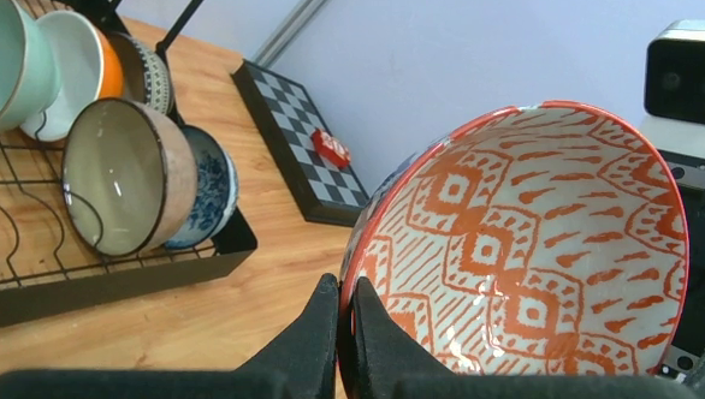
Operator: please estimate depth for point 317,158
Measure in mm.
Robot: 845 millimeters
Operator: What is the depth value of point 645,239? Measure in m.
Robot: 0.167 meters
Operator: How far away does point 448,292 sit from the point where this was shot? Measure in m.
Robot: 0.184 meters
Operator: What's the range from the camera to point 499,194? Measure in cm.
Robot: 17.5 centimeters
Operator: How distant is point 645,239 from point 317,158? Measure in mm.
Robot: 700 millimeters
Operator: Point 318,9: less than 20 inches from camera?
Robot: no
